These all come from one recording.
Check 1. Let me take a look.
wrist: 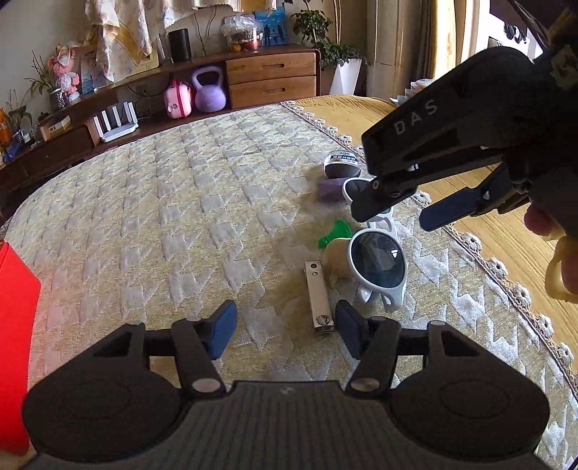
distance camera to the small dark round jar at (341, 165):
259mm
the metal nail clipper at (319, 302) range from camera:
165mm
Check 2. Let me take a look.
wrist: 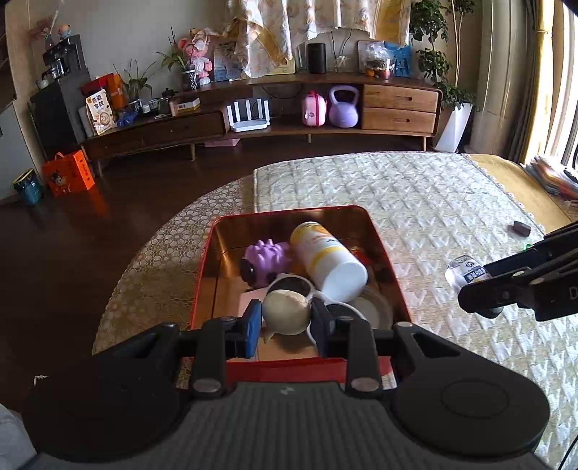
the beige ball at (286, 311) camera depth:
146mm
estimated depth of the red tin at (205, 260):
268mm
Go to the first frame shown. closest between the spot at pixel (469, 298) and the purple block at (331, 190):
the spot at pixel (469, 298)
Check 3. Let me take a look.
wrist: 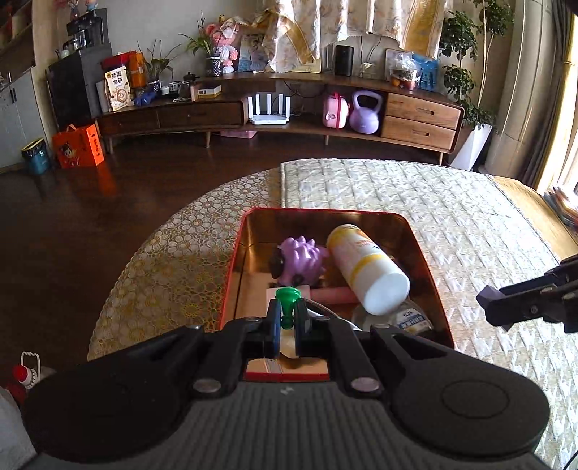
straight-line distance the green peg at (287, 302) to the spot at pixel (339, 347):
66mm
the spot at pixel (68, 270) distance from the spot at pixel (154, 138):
1331mm
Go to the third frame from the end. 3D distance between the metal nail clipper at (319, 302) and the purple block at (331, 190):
113mm
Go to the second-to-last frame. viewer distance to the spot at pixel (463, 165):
510mm
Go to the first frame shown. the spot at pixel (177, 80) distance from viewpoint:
1247mm
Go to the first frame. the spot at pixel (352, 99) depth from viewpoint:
453mm
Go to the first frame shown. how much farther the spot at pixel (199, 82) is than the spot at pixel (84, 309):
1086mm
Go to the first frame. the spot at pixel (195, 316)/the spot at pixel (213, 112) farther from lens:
the spot at pixel (213, 112)
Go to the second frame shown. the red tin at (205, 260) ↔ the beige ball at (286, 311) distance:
148mm
